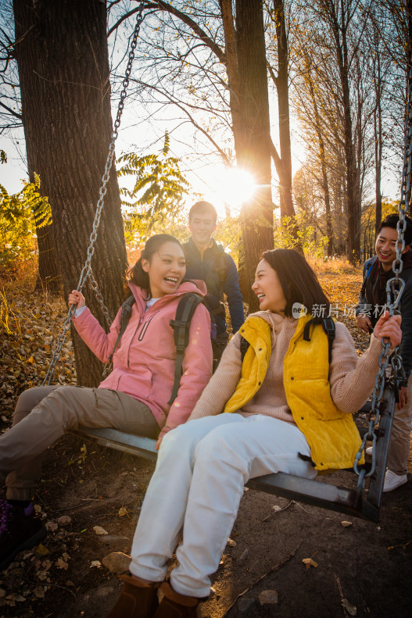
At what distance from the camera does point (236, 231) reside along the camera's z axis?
7.77 meters

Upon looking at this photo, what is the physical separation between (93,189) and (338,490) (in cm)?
296

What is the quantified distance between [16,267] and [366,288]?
6.25 m

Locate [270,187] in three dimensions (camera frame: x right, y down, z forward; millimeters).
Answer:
(1053, -1992, 6230)

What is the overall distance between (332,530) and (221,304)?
225 cm

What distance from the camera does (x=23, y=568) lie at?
6.80ft

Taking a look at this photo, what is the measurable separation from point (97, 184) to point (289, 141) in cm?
919

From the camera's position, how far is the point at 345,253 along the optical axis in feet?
93.1

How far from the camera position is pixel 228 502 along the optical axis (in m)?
1.60

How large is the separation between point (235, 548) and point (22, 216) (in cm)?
522

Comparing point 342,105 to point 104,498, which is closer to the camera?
point 104,498

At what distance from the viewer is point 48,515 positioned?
8.44 feet

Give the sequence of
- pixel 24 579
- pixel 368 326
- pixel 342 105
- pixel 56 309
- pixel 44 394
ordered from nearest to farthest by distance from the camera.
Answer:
pixel 24 579 → pixel 44 394 → pixel 368 326 → pixel 56 309 → pixel 342 105

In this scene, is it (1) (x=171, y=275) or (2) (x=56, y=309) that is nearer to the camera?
(1) (x=171, y=275)

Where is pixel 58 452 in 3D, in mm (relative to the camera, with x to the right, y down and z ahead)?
(-1265, 1231, 3243)

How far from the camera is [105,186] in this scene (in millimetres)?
3118

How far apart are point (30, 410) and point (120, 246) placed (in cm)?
169

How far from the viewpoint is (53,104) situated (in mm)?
3270

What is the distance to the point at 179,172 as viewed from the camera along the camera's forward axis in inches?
247

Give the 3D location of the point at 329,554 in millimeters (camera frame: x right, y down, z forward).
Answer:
(749, 1489, 2293)

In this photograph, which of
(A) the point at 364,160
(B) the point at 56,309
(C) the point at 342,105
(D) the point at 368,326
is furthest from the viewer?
(A) the point at 364,160

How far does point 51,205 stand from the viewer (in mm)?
3426

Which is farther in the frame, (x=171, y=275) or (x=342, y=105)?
(x=342, y=105)
